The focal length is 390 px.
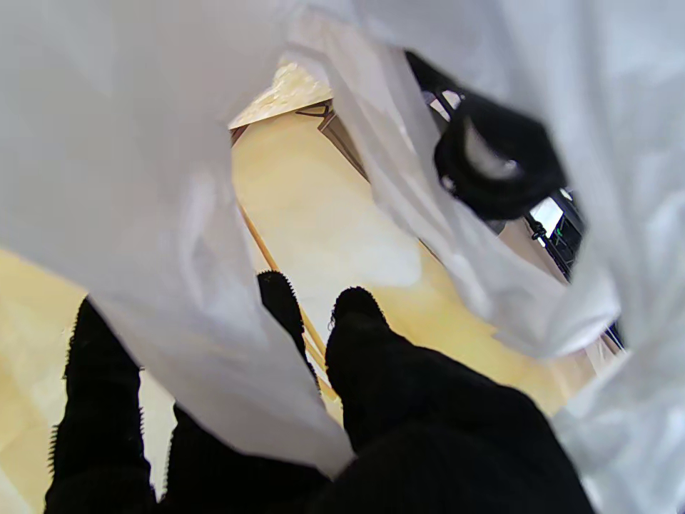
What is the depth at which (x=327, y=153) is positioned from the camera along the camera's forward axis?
0.683 m

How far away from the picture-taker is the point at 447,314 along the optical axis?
2.131ft

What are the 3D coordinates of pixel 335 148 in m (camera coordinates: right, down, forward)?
(-0.015, -0.195, 0.699)

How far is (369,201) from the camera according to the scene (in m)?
0.678

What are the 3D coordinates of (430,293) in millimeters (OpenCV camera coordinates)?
(143, 59, 650)

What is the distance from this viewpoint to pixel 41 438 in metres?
0.292

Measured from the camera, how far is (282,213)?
58.7cm

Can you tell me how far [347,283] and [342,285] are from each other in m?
0.010

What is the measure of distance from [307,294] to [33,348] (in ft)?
1.019

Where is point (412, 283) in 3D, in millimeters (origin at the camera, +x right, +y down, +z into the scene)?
(112, 43, 638)

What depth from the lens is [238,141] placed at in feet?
1.992

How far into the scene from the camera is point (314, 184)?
0.637 m

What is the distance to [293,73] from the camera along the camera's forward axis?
56.1cm

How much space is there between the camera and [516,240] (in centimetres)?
91.7

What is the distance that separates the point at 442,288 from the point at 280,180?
0.323 metres
